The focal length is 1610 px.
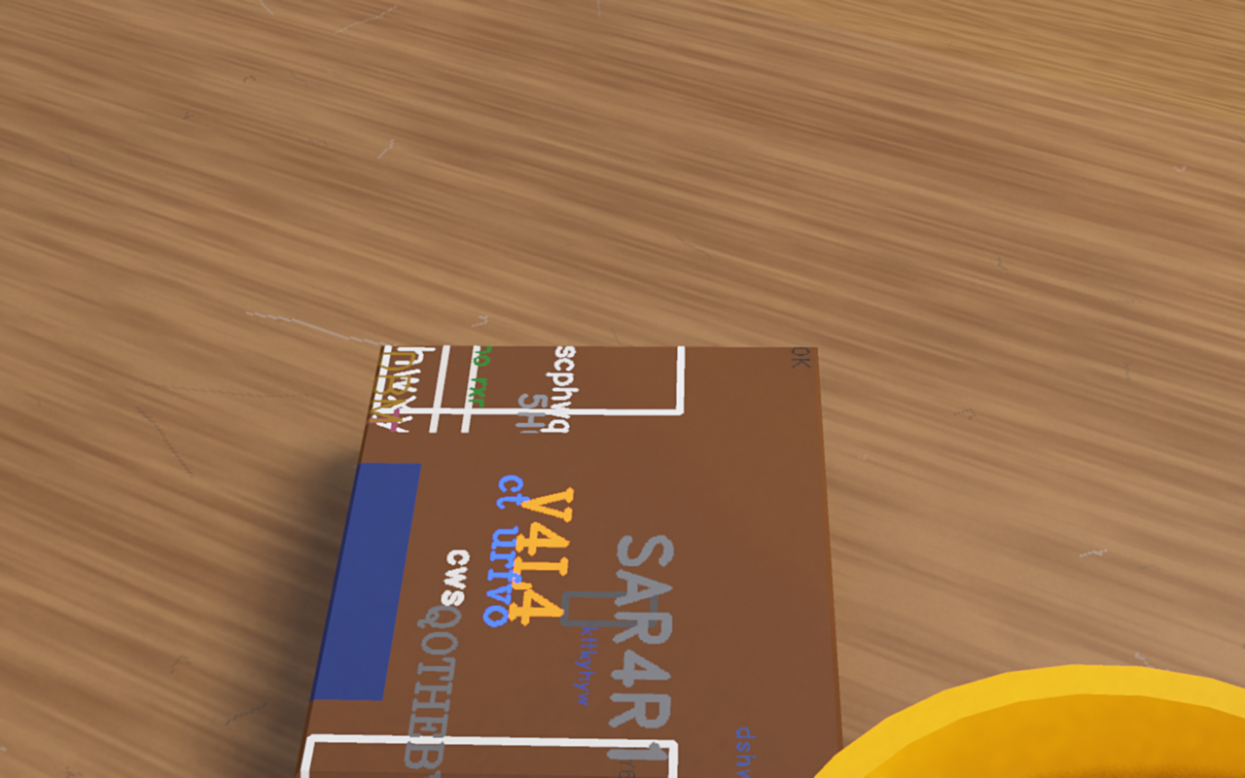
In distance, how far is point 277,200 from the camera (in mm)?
337

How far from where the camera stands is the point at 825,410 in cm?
29.1

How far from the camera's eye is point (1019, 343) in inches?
11.85

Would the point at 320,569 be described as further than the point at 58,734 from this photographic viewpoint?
Yes

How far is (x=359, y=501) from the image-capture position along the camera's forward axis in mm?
246

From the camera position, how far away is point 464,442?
0.254 metres

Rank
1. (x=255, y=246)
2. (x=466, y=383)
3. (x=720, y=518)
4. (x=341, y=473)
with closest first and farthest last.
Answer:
1. (x=720, y=518)
2. (x=466, y=383)
3. (x=341, y=473)
4. (x=255, y=246)

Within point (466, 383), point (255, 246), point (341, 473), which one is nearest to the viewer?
point (466, 383)

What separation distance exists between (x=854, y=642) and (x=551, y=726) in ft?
0.199

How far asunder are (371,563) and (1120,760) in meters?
0.124

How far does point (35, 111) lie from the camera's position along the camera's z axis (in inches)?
14.25

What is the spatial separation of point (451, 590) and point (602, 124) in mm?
148

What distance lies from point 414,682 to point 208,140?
172 millimetres

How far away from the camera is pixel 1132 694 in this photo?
139 mm

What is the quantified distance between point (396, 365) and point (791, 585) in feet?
0.255

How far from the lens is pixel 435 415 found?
258 mm

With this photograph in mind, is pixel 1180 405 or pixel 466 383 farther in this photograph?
pixel 1180 405

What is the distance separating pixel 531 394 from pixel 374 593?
45mm

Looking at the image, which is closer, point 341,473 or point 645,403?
point 645,403

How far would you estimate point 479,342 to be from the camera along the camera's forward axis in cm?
30.6

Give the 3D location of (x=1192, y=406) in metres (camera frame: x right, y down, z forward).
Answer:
(0.102, 0.003, 0.289)

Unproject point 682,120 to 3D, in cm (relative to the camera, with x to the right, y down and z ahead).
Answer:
(1.3, -5.9, 35.2)

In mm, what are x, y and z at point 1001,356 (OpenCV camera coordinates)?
(70, -6, 299)
